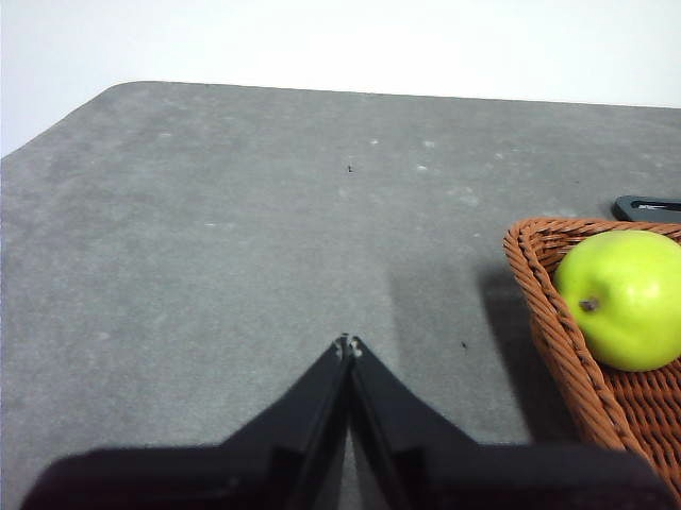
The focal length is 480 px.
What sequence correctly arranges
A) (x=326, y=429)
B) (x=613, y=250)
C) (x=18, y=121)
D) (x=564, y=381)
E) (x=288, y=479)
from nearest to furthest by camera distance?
(x=288, y=479), (x=326, y=429), (x=564, y=381), (x=613, y=250), (x=18, y=121)

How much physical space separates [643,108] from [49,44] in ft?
2.84

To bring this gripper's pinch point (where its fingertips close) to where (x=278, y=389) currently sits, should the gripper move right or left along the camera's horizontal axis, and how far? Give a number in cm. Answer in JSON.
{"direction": "left", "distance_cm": 3.9}

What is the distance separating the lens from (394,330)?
0.30 metres

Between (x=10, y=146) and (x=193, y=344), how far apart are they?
2.216 feet

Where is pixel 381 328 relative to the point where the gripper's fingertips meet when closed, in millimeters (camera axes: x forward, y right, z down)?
(179, 20, 16)

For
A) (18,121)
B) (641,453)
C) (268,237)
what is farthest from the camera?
(18,121)

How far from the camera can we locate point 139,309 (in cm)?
30.6

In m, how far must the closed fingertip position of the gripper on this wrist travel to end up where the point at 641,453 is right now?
0.12

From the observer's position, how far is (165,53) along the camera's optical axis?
687mm

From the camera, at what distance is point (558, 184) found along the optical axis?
0.49 meters

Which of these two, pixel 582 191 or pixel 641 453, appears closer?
pixel 641 453

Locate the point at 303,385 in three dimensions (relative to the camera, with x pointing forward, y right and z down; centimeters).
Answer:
(10.1, -0.9, 2.7)

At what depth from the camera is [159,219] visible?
0.40 meters

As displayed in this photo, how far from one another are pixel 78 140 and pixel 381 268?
0.38 metres

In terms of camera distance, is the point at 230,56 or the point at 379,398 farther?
the point at 230,56

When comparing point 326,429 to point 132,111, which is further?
point 132,111

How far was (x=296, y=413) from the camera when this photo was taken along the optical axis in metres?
0.09

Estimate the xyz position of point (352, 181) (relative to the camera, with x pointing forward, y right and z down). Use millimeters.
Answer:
(475, 4, -74)

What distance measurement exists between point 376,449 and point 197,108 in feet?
2.04

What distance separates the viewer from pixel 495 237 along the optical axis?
15.79 inches

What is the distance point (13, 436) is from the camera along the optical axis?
22.9 centimetres

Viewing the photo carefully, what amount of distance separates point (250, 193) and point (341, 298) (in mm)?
168

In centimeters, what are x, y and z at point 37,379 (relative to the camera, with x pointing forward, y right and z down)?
(25.7, -16.4, 6.6)

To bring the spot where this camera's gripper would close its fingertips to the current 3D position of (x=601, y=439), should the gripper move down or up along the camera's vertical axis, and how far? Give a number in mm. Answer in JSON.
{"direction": "down", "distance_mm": 37}

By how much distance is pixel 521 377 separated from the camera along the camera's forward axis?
0.28 metres

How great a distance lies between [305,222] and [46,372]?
21.2cm
